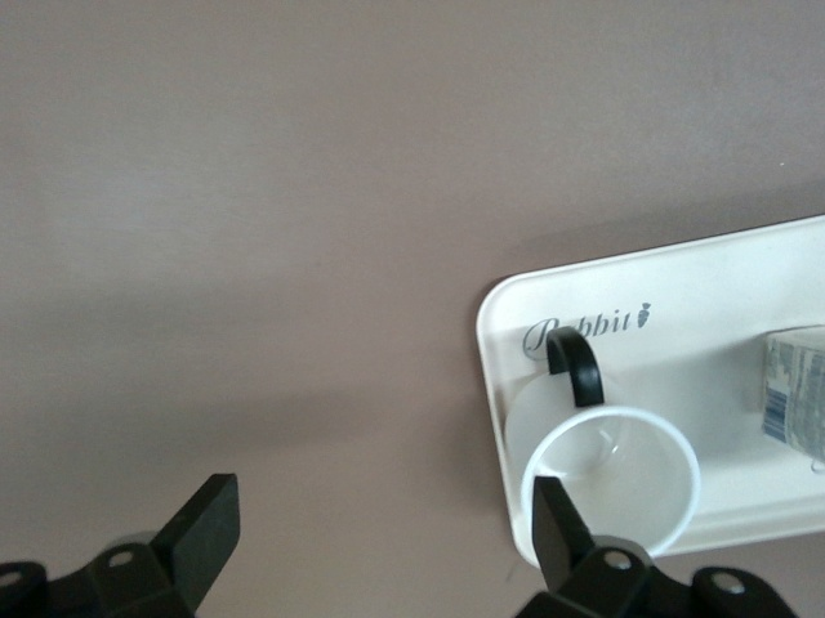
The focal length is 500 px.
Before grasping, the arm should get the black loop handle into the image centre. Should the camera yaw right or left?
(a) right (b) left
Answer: a
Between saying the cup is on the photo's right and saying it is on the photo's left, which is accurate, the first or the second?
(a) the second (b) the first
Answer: b
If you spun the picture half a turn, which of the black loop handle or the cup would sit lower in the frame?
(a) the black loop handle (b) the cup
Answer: a
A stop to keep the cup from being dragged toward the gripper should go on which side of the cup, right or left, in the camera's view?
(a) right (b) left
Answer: b
